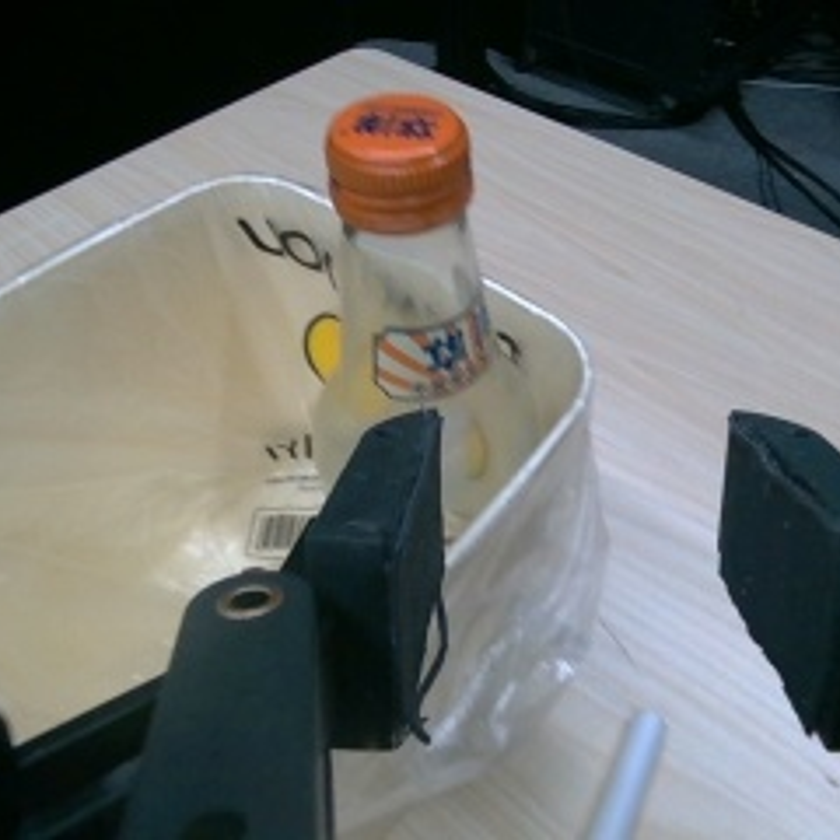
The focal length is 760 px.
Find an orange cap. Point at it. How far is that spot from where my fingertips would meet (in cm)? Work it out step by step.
Where the fingertips would meet: pixel (576, 463), depth: about 11.2 cm
Orange cap: pixel (397, 134), depth: about 13.9 cm
Ahead = object depth - fingertip depth = 13.9 - 11.2 = 2.7 cm
Right of the fingertips: about -3.1 cm
Down from the fingertips: about -5.9 cm
Distance = sqrt(ahead^2 + right^2 + down^2) = sqrt(2.7^2 + (-3.1)^2 + (-5.9)^2) = 7.2 cm
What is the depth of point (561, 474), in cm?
19.3
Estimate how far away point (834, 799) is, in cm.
26.4
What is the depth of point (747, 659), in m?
0.296
